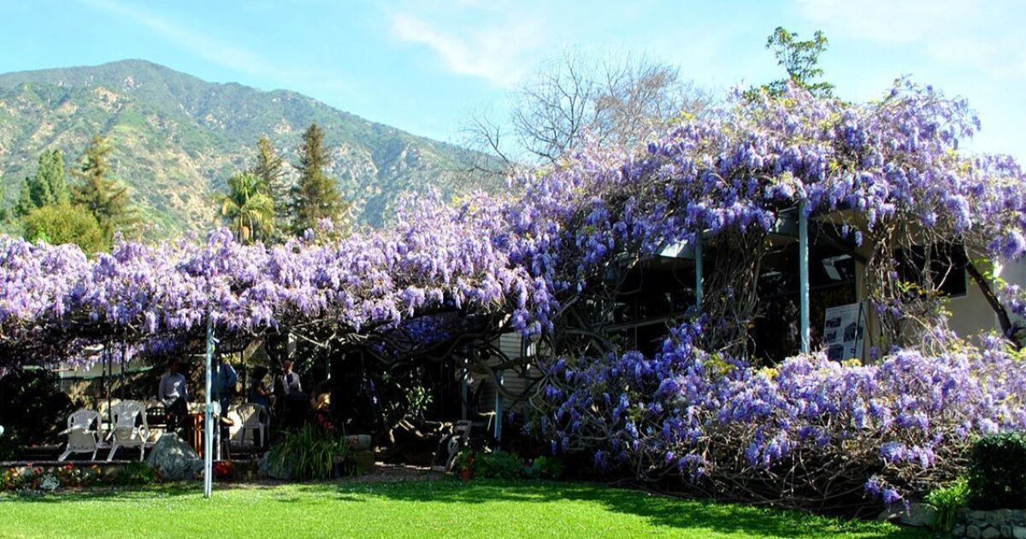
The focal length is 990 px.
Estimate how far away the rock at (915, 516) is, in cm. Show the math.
Edge pixels: (898, 514), (936, 514)
Real size: about 31.9 cm
Size in the image = 936 - 898 = 38 px
Depth = focal length * real size / size in the image = 990 * 31.9 / 38 = 831.1 cm
